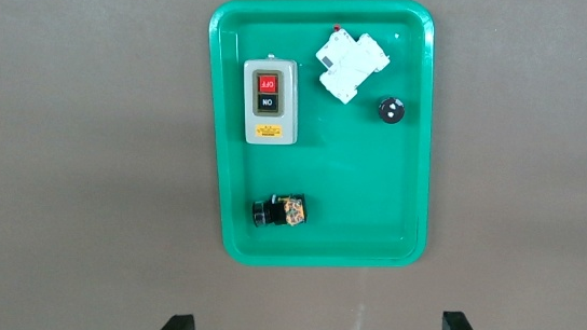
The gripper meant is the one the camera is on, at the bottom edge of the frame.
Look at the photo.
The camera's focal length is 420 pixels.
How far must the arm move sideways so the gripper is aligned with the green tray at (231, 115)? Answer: Left by 131 mm.
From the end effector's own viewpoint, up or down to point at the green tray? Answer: Up.
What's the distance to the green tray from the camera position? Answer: ~507 mm.
